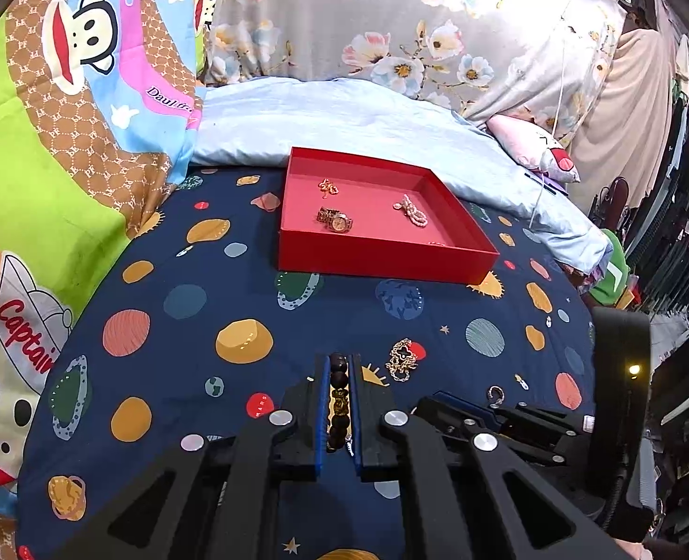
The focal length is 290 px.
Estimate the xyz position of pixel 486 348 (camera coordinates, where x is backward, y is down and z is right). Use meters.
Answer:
(-0.260, 0.068, 0.143)

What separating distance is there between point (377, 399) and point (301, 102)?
88.8 cm

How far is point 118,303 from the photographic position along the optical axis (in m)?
0.20

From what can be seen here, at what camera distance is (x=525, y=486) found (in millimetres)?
46

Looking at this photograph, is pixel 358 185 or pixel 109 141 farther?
pixel 358 185

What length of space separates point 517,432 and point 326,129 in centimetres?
60.4

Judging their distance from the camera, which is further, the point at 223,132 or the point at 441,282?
the point at 223,132

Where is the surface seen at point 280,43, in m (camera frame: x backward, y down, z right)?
(-0.830, -0.926, -0.241)

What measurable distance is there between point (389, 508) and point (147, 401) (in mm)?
180

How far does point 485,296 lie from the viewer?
31.7 centimetres

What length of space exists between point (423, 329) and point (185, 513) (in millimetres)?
248

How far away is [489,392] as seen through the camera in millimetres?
221

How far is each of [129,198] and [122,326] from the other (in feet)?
0.57

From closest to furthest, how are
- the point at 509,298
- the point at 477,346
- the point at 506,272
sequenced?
the point at 477,346 → the point at 509,298 → the point at 506,272

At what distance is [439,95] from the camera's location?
1041 mm

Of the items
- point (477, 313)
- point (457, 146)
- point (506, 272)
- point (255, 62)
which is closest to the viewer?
point (477, 313)

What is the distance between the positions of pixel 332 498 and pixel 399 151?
582mm

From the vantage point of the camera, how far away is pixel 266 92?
2.535 ft

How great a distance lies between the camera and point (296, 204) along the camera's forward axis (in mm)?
376

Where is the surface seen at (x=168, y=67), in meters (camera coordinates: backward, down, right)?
(-0.421, -0.478, -0.385)

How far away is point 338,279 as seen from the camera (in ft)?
0.95

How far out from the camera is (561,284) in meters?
0.40

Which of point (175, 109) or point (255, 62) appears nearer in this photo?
point (175, 109)
